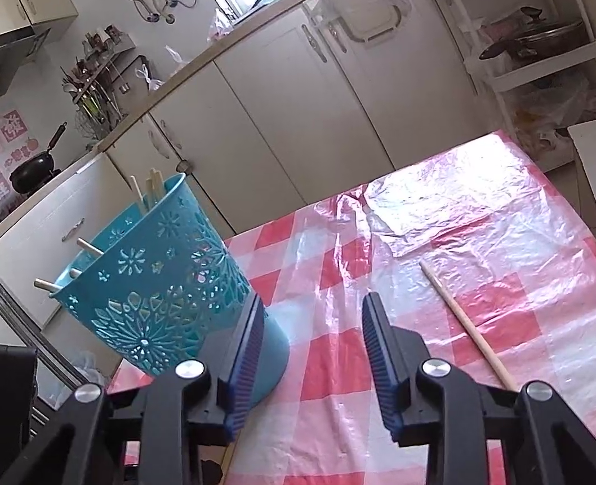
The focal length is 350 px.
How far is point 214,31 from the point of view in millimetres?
1267

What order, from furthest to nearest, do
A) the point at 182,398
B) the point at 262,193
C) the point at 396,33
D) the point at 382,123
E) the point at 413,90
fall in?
the point at 262,193, the point at 382,123, the point at 413,90, the point at 396,33, the point at 182,398

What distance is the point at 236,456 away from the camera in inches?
8.25

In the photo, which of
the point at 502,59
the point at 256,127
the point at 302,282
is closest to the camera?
the point at 302,282

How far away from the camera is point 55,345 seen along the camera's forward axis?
38.37 inches

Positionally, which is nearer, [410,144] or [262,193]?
[410,144]

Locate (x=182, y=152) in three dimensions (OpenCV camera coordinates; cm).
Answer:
(-46.6, -35.5, 130.8)

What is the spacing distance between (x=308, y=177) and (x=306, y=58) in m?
0.442

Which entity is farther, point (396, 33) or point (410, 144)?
point (410, 144)

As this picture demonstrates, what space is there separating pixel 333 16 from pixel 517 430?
0.989m

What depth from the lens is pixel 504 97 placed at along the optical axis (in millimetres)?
720

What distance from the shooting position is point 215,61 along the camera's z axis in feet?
3.478

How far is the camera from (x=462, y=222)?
26.8cm

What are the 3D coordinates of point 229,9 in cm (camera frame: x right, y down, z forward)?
(-35.2, -113.5, 140.2)

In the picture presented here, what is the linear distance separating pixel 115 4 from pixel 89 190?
1113 mm

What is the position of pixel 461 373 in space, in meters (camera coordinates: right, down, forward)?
(0.040, 0.033, 0.075)

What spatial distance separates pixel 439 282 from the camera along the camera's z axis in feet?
0.774

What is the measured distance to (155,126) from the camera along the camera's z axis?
1258 millimetres

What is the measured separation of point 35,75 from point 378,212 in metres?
2.342

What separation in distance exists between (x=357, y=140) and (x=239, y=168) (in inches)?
18.46

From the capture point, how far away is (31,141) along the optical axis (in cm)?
152.2

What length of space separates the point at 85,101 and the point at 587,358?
225.8cm
